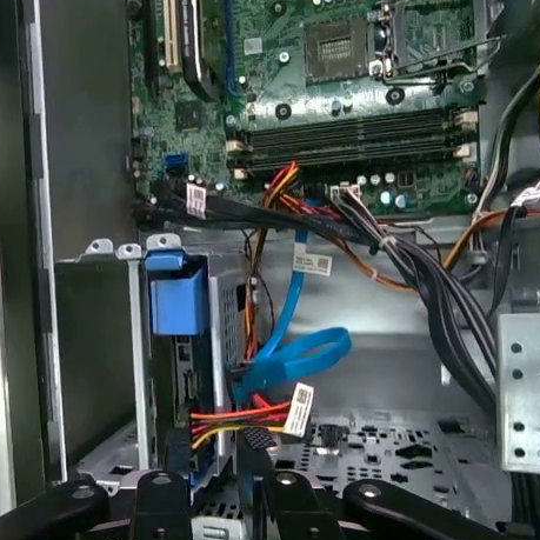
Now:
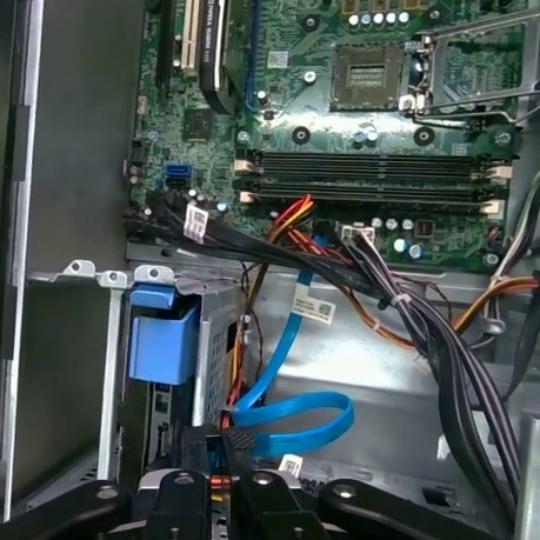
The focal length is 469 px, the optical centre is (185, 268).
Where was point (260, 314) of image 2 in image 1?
[268, 281]
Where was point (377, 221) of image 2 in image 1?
[361, 179]
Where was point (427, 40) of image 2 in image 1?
[386, 8]
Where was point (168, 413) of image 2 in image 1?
[191, 361]
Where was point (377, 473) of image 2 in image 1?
[395, 412]
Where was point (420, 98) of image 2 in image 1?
[387, 61]
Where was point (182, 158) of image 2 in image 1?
[179, 148]
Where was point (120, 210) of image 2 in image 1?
[128, 201]
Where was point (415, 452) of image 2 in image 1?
[426, 387]
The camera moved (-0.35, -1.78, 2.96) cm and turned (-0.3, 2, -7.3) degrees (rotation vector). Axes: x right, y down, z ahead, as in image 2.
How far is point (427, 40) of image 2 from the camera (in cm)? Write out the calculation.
Match in image 1: (386, 8)
Lens distortion: small
Corrected for the turn = (386, 8) rotated by (0.3, -2, 7.3) degrees = (398, 35)
Shift in x = 398 - 427 = -29 px
Pixels from centre = 398 - 185 = 213 px
Depth = (focal length * move right - pixels from centre * move ahead) / shift = (469 * (-0.35) - 213 * 2.96) / (-29) = (-164.15 - 630.48) / (-29) = -794.63 / (-29) = 27.4 cm
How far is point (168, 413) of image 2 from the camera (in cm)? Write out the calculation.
Match in image 1: (191, 361)
Lens distortion: small
Corrected for the turn = (191, 361) rotated by (0.3, -2, 7.3) degrees = (163, 357)
Shift in y = 357 - 413 = -56 px
Pixels from centre = 357 - 268 = 89 px
Depth = (focal length * move down - pixels from centre * move ahead) / shift = (469 * (-1.78) - 89 * 2.96) / (-56) = (-834.82 - 263.44) / (-56) = -1098.26 / (-56) = 19.6 cm
